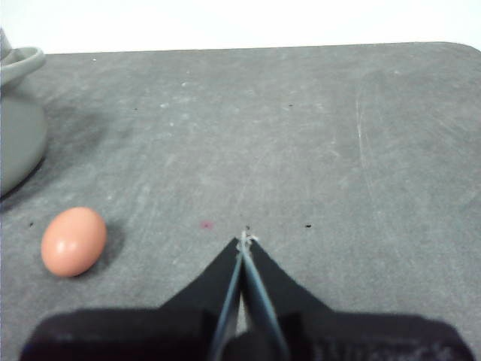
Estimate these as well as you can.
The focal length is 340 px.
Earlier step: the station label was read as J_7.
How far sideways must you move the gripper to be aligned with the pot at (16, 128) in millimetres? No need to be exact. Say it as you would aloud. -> Two hundred fourteen millimetres left.
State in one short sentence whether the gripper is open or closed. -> The gripper looks closed, with its fingertips together.
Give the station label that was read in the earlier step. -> J_7
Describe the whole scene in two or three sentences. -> A brown egg sits on a worn, dark grey surface, to the left of a black gripper that reaches in from the bottom edge. Part of a rounded grey container is visible at the left edge. The area beyond the far edge of the surface is bright white.
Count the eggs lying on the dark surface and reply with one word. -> One
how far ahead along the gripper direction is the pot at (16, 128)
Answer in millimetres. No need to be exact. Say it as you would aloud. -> One hundred ninety-eight millimetres.
